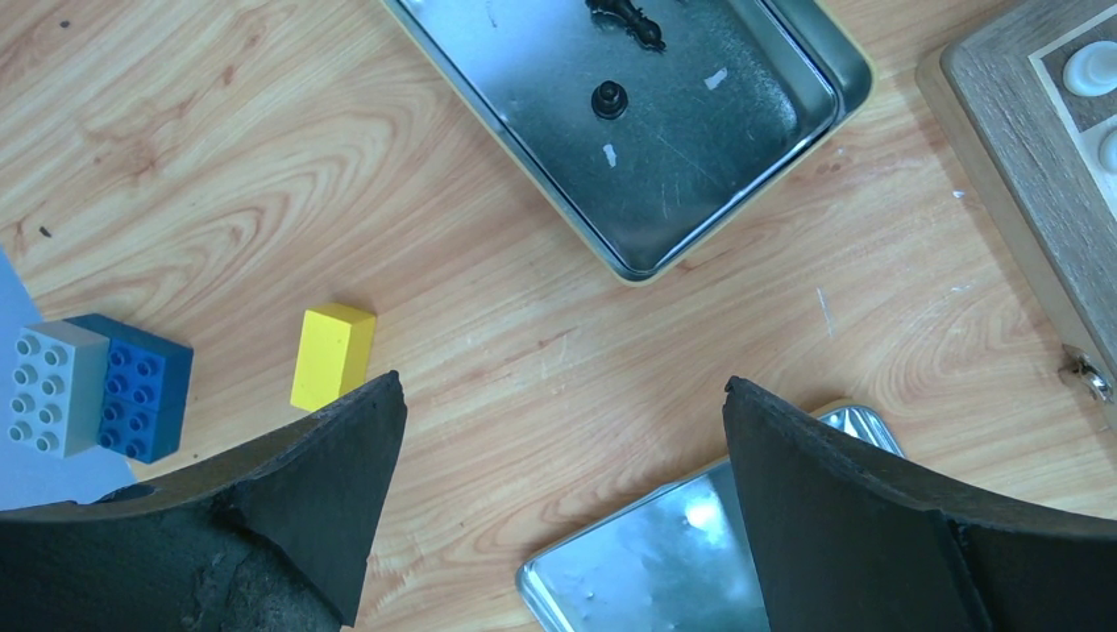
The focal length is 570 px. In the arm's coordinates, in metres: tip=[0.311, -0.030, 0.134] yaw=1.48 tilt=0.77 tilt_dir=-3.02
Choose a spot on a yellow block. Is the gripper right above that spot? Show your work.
Yellow block: pixel (335, 345)
Going straight down, the gripper lands at: (615, 321)
Error right in the picture: about -0.129 m
Error up in the picture: about -0.013 m
Picture right, in the arm's axes = (cos(yaw), sin(yaw)) = (cos(1.48), sin(1.48)) = (0.091, 0.996)
Picture up, in the arm's axes = (-sin(yaw), cos(yaw)) = (-0.996, 0.091)
Move = error right * picture right + error up * picture up = -0.129 * (0.091, 0.996) + (-0.013) * (-0.996, 0.091) = (0.001, -0.130) m
Goal = tip + move = (0.311, -0.030) + (0.001, -0.130) = (0.312, -0.160) m
Distance to move = sqrt(0.001^2 + (-0.130)^2) = 0.130 m
Lined up (within 0.02 m)? 0.130 >= 0.02, so no
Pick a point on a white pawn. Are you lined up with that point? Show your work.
White pawn: pixel (1091, 66)
Going straight down, the gripper lands at: (615, 321)
Error right in the picture: about 0.165 m
Error up in the picture: about 0.098 m
Picture right, in the arm's axes = (cos(yaw), sin(yaw)) = (cos(1.48), sin(1.48)) = (0.091, 0.996)
Picture up, in the arm's axes = (-sin(yaw), cos(yaw)) = (-0.996, 0.091)
Move = error right * picture right + error up * picture up = 0.165 * (0.091, 0.996) + 0.098 * (-0.996, 0.091) = (-0.083, 0.173) m
Goal = tip + move = (0.311, -0.030) + (-0.083, 0.173) = (0.228, 0.143) m
Distance to move = sqrt((-0.083)^2 + 0.173^2) = 0.192 m
Lined up (within 0.02 m)? 0.192 >= 0.02, so no
